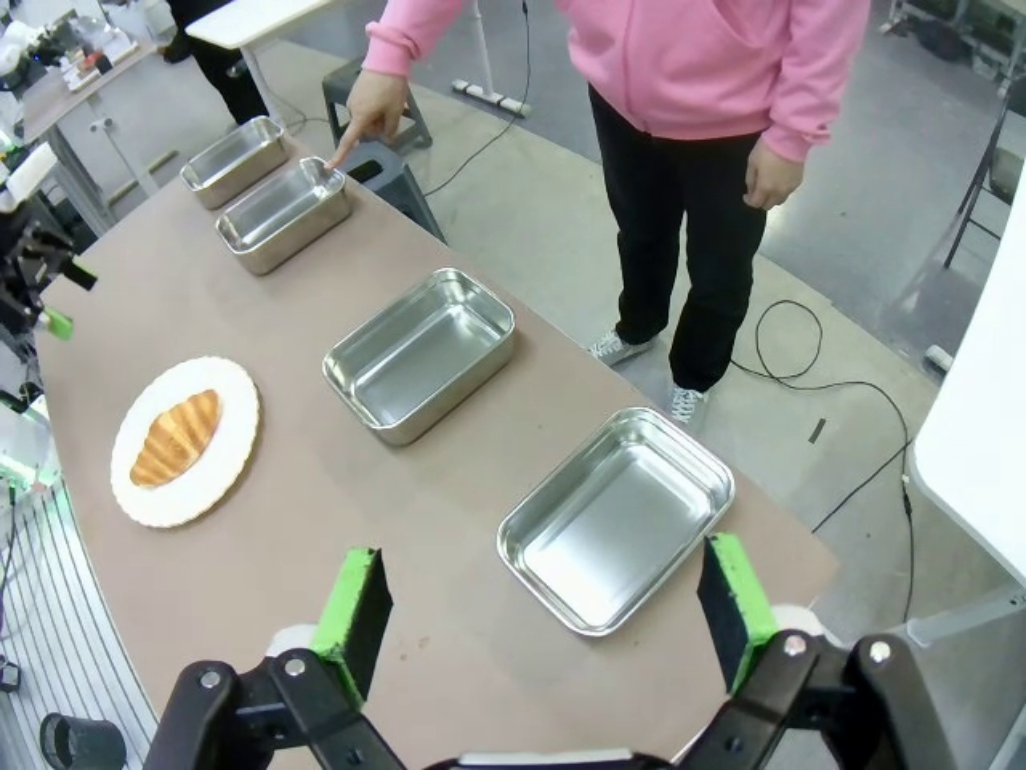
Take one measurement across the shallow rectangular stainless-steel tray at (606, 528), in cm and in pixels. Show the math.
Real size: about 18.7 cm
Edges: (537, 597), (693, 442)
Size in the image = sqrt((693 - 537)^2 + (597 - 442)^2) = 220 px
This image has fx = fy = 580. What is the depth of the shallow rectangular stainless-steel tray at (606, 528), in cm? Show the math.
Depth = focal length * real size / size in the image = 580 * 18.7 / 220 = 49.3 cm
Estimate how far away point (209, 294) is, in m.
0.743
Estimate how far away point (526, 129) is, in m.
2.347
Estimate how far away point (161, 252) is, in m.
0.819
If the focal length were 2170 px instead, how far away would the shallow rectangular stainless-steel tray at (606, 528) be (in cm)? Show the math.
Depth = focal length * real size / size in the image = 2170 * 18.7 / 220 = 184.4 cm
